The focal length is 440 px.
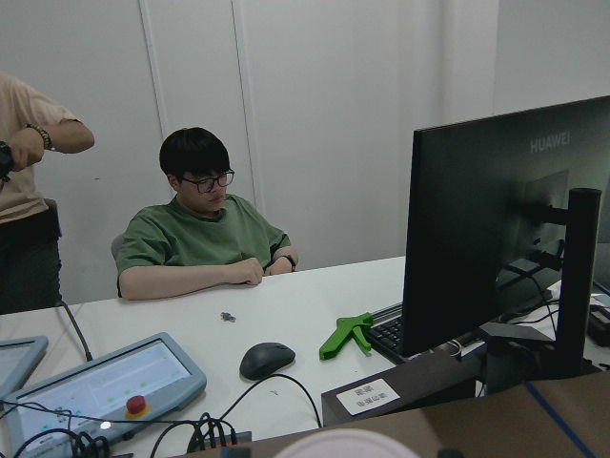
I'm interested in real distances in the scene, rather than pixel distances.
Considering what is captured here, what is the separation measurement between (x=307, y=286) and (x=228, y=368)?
0.351 m

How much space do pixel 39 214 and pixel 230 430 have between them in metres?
1.197

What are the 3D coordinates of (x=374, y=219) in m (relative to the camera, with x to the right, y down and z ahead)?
(0.396, -0.044, 2.568)

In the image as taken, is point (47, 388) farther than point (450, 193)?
Yes

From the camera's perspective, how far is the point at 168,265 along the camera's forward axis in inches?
48.85

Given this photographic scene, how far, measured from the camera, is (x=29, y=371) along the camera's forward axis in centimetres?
85.7

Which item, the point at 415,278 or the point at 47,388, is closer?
the point at 415,278

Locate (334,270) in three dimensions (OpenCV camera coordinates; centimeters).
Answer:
(7.7, 11.9, 122.0)

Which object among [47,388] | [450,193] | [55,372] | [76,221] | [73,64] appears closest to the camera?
[450,193]

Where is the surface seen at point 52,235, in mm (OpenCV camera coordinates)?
(-872, 27, 1517)

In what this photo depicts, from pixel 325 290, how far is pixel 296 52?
1507 mm

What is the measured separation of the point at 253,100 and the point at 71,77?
841mm

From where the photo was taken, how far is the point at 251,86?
7.251 feet

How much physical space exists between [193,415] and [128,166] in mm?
1750

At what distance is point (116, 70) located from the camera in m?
2.071

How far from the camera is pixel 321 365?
0.831m

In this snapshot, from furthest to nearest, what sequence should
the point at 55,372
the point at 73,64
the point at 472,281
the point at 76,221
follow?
the point at 76,221
the point at 73,64
the point at 55,372
the point at 472,281

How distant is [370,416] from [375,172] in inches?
77.87

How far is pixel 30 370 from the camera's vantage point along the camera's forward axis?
865mm

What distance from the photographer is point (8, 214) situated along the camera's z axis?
1409 millimetres

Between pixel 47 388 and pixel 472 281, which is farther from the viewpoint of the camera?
pixel 47 388

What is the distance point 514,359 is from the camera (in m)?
0.734

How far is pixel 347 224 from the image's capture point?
2.546 metres
